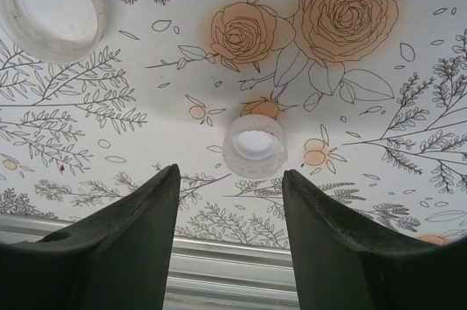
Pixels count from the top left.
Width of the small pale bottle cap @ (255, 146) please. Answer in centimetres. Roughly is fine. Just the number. 3
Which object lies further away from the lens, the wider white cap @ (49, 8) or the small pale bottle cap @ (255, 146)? small pale bottle cap
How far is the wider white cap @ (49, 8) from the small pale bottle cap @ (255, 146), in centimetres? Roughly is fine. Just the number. 11
